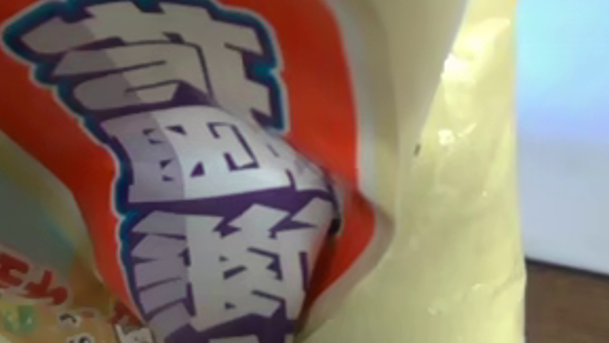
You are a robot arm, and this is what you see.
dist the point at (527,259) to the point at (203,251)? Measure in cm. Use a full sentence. The 3D distance between the point at (527,259) and the point at (203,251) comes to 28.1 cm.
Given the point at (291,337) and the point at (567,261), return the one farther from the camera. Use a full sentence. Of the pair the point at (291,337) and the point at (567,261), the one farther out is the point at (567,261).
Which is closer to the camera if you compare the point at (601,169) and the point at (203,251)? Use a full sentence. Between the point at (203,251) and the point at (601,169), the nearer to the camera turns out to be the point at (203,251).
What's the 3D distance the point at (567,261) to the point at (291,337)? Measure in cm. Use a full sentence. A string stretched from the point at (567,261) to the point at (291,337) would measure 27.8 cm.
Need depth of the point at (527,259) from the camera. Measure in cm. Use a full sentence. As far as I can tell, the point at (527,259) is 33.3 cm from the camera.
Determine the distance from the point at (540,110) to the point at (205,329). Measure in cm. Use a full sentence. Measured in 3D, the distance from the point at (540,110) to the point at (205,329) is 31.5 cm.
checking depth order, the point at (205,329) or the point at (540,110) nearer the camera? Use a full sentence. Looking at the point at (205,329) and the point at (540,110), what sits nearer the lens is the point at (205,329).
